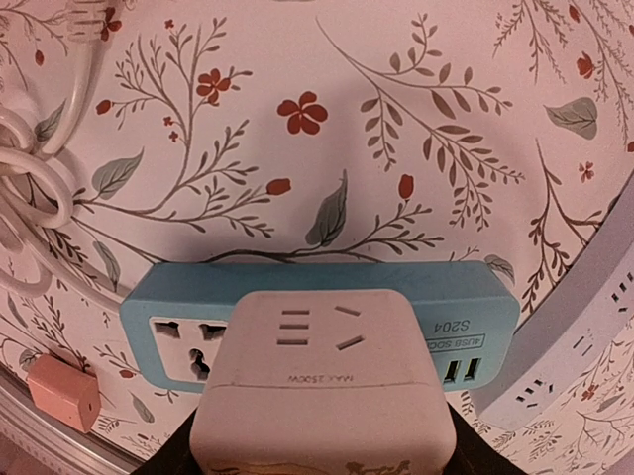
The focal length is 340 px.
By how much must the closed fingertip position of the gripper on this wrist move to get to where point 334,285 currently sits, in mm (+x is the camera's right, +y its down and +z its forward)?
(5, -34, 30)

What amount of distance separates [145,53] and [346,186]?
97 mm

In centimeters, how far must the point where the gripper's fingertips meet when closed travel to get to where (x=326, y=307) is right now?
3.3

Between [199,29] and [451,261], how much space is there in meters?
0.138

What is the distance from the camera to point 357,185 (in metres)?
0.128

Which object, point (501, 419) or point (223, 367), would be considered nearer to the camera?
point (223, 367)

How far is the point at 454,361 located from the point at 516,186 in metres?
0.078

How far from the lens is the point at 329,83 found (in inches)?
4.48

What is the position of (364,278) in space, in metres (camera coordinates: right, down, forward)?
(0.017, 0.016, 0.128)

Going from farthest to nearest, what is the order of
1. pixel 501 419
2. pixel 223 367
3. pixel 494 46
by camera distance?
pixel 501 419
pixel 494 46
pixel 223 367

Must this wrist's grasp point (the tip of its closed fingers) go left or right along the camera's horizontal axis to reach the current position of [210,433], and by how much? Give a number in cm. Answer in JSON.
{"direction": "left", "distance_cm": 2.2}

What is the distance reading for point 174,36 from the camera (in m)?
0.106

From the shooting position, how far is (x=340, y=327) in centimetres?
8.5

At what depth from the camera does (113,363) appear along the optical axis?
0.165m

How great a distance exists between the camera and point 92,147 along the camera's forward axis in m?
0.121

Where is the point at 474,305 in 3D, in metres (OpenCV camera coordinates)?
(0.056, 0.025, 0.112)

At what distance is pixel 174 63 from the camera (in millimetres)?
110

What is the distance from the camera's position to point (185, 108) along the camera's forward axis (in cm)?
11.7

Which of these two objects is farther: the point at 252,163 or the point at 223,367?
the point at 252,163

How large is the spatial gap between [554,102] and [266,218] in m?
0.133

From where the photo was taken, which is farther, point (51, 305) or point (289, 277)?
point (51, 305)

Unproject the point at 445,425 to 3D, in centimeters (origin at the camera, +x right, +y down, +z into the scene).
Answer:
(2.5, 3.8, 5.7)

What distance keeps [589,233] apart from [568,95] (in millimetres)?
71

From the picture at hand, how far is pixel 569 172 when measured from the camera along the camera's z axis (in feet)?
0.406

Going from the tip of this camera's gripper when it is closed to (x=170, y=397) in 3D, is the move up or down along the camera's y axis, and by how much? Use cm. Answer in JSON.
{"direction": "down", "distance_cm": 4.4}

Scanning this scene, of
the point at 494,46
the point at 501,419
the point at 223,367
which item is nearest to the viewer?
the point at 223,367

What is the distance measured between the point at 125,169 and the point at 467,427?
14.9 cm
